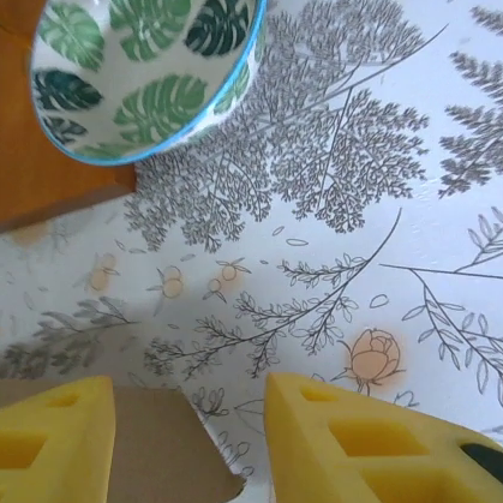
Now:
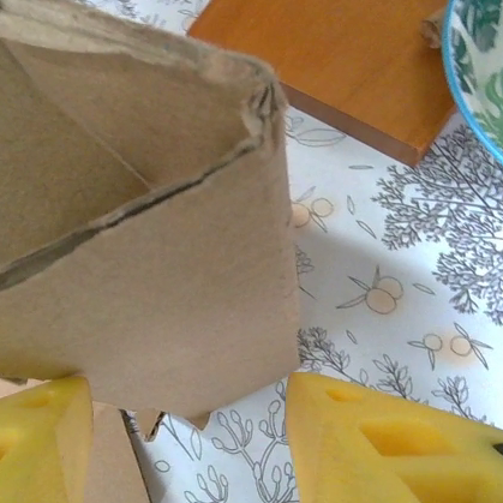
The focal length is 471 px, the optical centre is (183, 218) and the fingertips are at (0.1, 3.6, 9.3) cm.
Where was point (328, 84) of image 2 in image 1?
[51, 189]
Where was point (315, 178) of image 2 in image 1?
[93, 246]
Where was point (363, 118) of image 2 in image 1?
[78, 191]
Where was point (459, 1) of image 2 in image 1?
[39, 102]
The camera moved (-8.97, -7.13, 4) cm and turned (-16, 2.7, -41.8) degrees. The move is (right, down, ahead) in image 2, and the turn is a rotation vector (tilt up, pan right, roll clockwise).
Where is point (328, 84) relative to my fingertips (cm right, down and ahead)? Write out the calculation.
Same point in image 1: (51, 189)
Lens distortion: small
Corrected for the turn = (51, 189) rotated by (16, -2.7, 41.8) degrees = (124, -38)
Shift in x = 124 - 328 = -204 px
Pixels from centre = 124 - 183 = -59 px
Depth = (focal length × move right - pixels from centre × move ahead) / shift = (471 × (-8.97) - (-59) × 4) / (-204) = (-4224.87 - (-236)) / (-204) = -3988.87 / (-204) = 19.6 cm
Right of the camera = (x - centre x) × depth / focal length = (328 - 183) × 19.6 / 471 = 6.0 cm
Down from the camera = (y - centre y) × depth / focal length = (84 - 218) × 19.6 / 471 = -5.6 cm
Offset = (right, down, depth) - fingertips = (6.0, -5.6, 19.6) - (0.1, 3.6, 9.3) = (5.9, -9.2, 10.3) cm
Between the fingers? no
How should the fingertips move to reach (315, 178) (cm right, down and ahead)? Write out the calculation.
Same point in image 1: (93, 246)
Lens distortion: small
Corrected for the turn = (93, 246) rotated by (16, -2.7, 41.8) degrees = (120, 44)
Shift in x = 120 - 315 = -195 px
Pixels from centre = 120 - 183 = -63 px
Depth = (focal length × move right - pixels from centre × move ahead) / shift = (471 × (-8.97) - (-63) × 4) / (-195) = (-4224.87 - (-252)) / (-195) = -3972.87 / (-195) = 20.4 cm
Right of the camera = (x - centre x) × depth / focal length = (315 - 183) × 20.4 / 471 = 5.7 cm
Down from the camera = (y - centre y) × depth / focal length = (178 - 218) × 20.4 / 471 = -1.7 cm
Offset = (right, down, depth) - fingertips = (5.7, -1.7, 20.4) - (0.1, 3.6, 9.3) = (5.6, -5.3, 11.1) cm
Between the fingers? no
